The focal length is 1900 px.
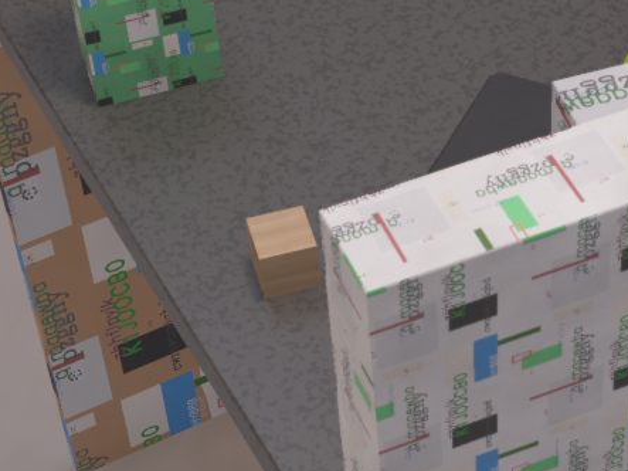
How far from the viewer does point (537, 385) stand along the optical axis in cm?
92.8

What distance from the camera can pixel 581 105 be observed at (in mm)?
1021

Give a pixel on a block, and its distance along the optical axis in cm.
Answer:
(284, 251), 118.8 cm

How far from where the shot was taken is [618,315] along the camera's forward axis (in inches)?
36.01

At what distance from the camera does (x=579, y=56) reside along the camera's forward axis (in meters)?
1.352

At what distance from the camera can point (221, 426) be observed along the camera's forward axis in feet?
6.568

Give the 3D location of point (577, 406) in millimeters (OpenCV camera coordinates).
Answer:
(132, 85, 953)

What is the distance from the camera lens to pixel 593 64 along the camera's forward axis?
1.345m

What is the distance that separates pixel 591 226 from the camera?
2.826 ft

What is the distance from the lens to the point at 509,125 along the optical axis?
4.250ft
